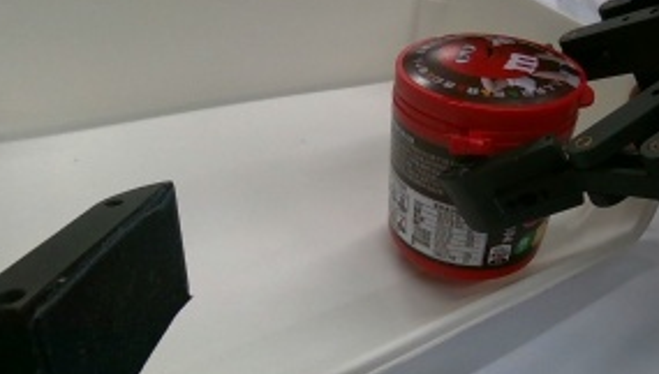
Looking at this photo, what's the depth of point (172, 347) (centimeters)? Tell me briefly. About 17.6 centimeters.
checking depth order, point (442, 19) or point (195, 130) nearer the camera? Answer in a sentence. Pretty sure it's point (195, 130).
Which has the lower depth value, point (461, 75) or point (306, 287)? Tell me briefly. Looks like point (461, 75).
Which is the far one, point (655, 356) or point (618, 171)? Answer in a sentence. Point (655, 356) is further.
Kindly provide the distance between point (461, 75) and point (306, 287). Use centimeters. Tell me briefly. Just about 10.2 centimeters.
